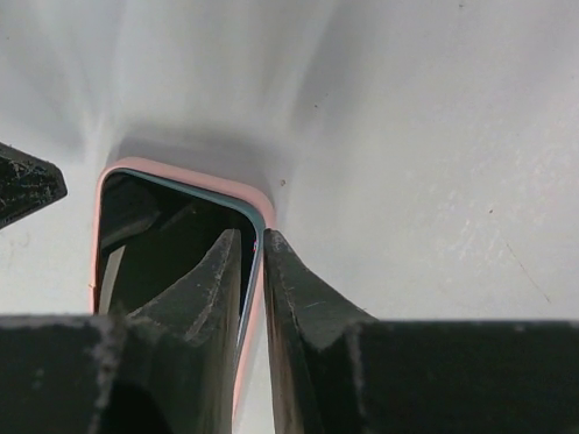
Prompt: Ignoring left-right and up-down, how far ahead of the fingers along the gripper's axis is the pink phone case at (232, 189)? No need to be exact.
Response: 33 mm.

